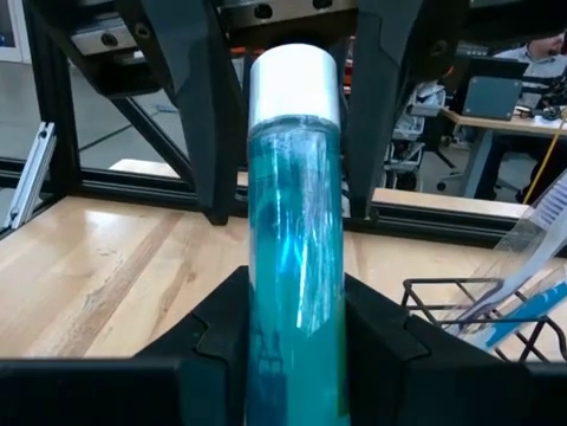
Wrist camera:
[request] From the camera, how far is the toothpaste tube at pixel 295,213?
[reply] 7.7 centimeters, roughly.
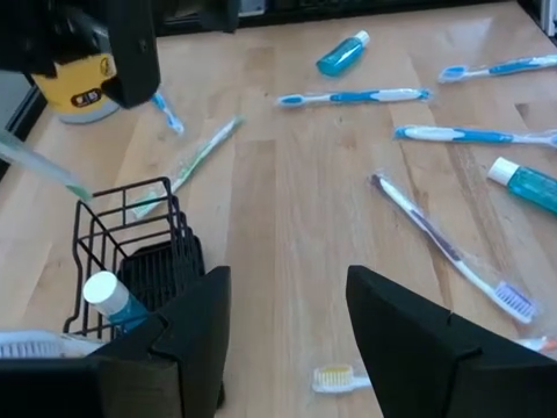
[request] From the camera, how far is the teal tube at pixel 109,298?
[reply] 22.8 centimeters, roughly.
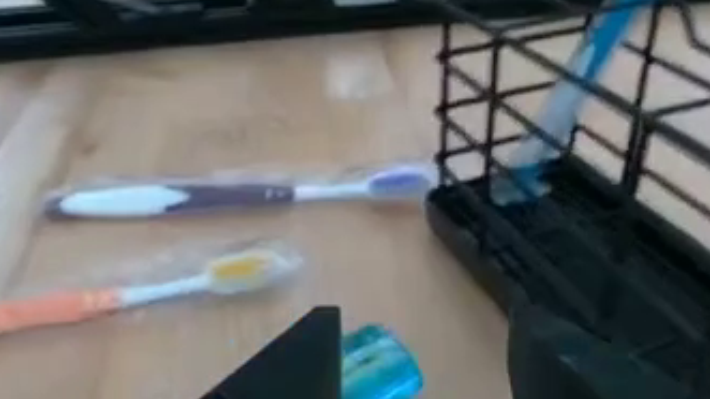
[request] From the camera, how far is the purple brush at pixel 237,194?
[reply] 33.2 centimeters, roughly.
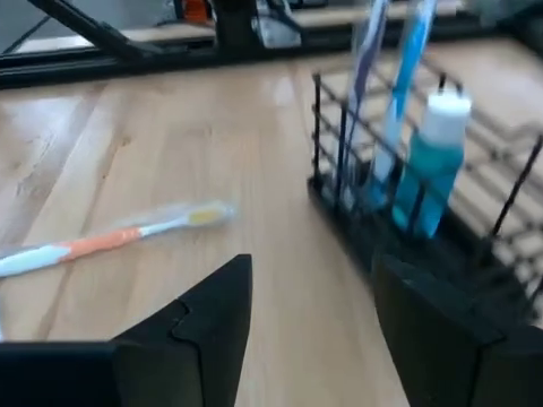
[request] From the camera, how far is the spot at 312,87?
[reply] 42.5 centimeters, roughly.
